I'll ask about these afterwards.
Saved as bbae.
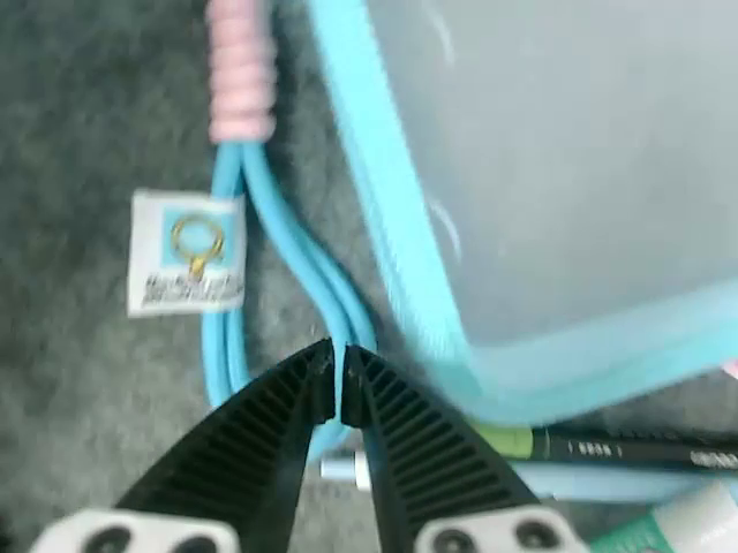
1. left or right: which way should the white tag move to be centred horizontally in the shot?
right
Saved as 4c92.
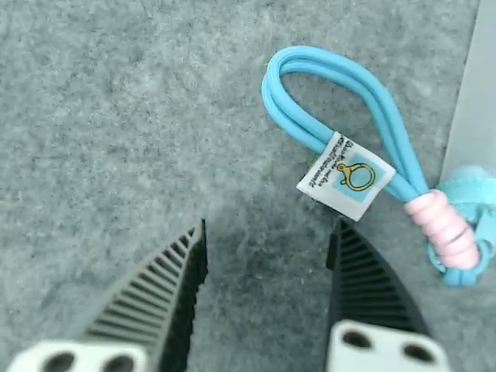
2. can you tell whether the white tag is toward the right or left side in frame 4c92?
right
